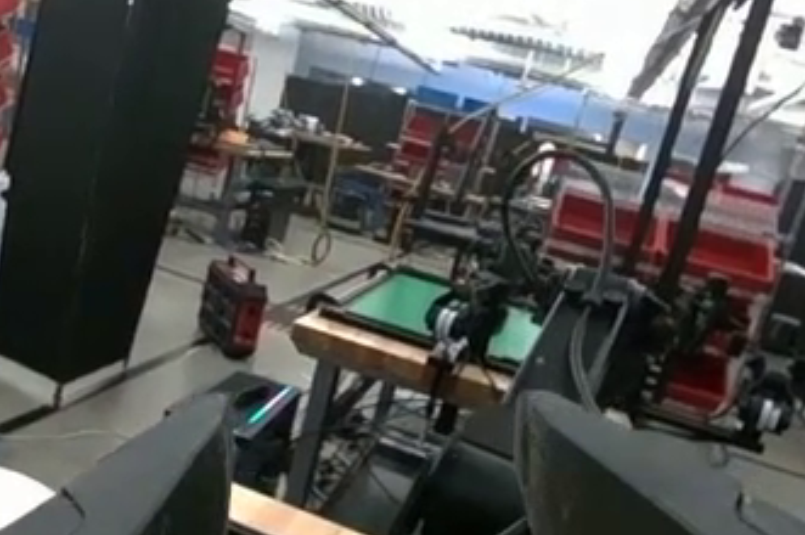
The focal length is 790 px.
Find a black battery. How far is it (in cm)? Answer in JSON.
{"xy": [229, 314], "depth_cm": 415.1}
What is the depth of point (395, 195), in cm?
580.6
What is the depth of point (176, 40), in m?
3.288
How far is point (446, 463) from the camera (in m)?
0.372
